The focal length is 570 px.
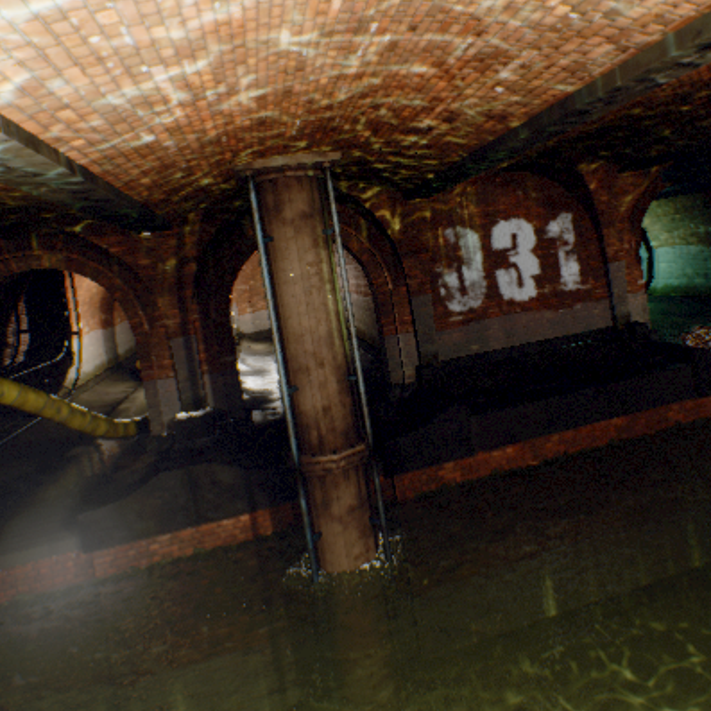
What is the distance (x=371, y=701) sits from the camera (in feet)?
30.0

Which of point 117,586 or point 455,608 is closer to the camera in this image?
point 117,586

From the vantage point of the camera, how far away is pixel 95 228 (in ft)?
33.9

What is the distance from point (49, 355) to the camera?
15403 millimetres

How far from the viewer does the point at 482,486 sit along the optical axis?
440 inches

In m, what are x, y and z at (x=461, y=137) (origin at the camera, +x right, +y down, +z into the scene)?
(1.32, -2.73, 6.72)

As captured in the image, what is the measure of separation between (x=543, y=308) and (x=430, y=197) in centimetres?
409

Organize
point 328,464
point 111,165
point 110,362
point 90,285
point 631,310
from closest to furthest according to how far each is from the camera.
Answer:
point 111,165, point 328,464, point 631,310, point 90,285, point 110,362

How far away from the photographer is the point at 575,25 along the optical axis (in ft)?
11.9

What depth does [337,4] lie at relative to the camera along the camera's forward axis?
332 centimetres

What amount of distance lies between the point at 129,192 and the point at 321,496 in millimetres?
4880

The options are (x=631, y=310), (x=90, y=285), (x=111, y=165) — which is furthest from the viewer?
(x=90, y=285)

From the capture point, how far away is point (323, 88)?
495 centimetres

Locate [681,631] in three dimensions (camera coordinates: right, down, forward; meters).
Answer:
(6.33, 5.23, 11.27)

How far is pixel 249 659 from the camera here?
428 inches

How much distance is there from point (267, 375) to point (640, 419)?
12.1 meters

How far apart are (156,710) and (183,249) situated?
308 inches

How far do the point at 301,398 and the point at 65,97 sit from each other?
539 cm

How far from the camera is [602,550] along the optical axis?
11772 millimetres

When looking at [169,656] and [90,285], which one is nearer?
[169,656]

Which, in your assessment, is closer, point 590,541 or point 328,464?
point 328,464

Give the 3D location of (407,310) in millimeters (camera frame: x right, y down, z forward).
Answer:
(1206, -1058, 12679)

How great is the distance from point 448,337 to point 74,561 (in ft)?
26.4
